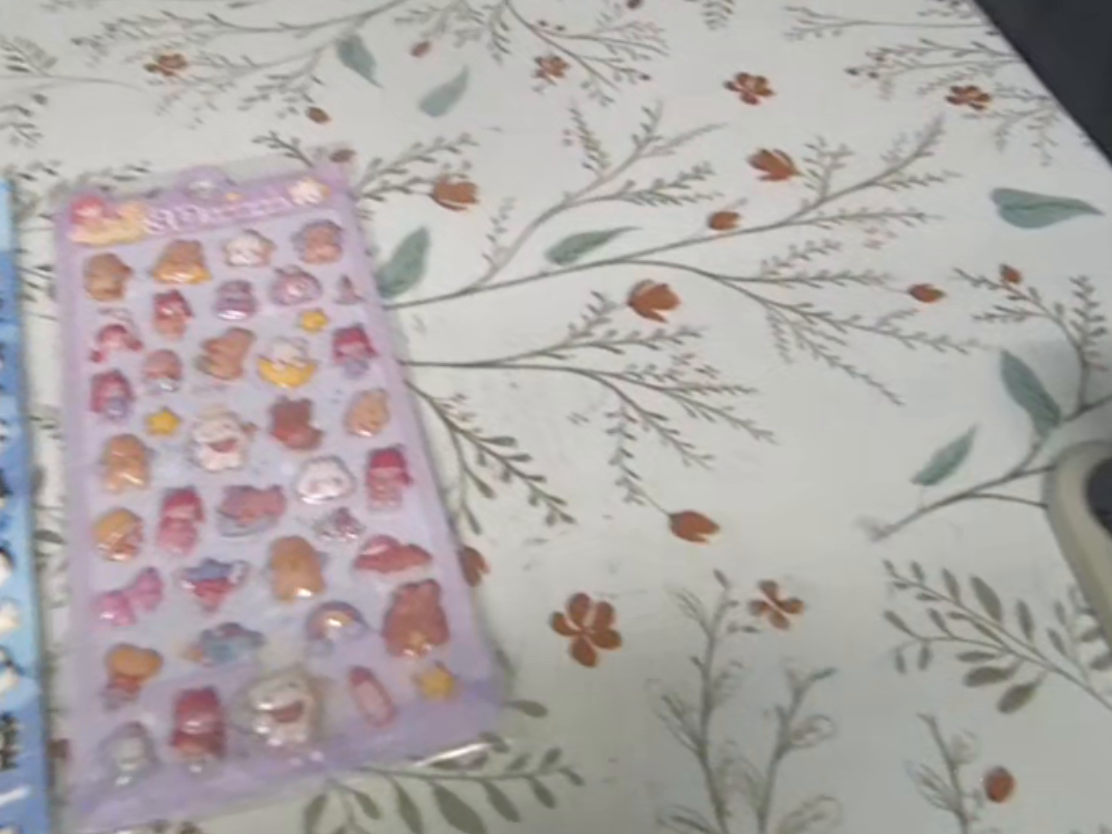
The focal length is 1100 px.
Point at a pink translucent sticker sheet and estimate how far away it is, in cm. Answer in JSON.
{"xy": [282, 654], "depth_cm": 25.8}
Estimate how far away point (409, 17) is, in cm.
43.0
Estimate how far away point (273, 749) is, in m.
0.242
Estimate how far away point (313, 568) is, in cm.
27.3
